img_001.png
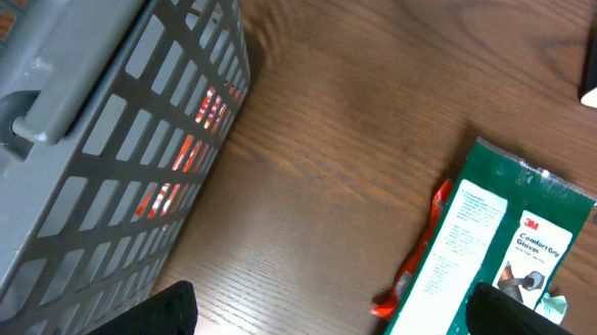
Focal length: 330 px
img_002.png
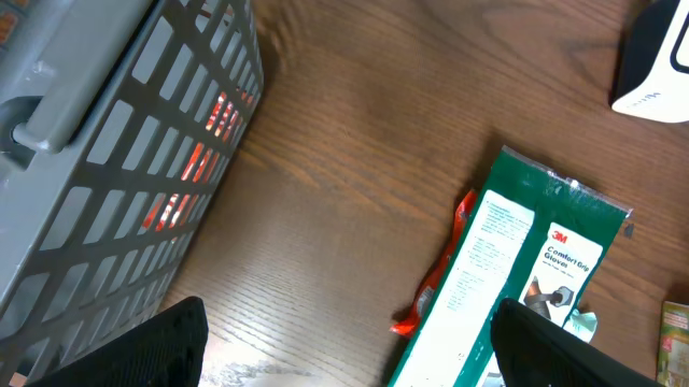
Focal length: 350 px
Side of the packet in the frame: right.
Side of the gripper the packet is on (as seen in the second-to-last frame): right
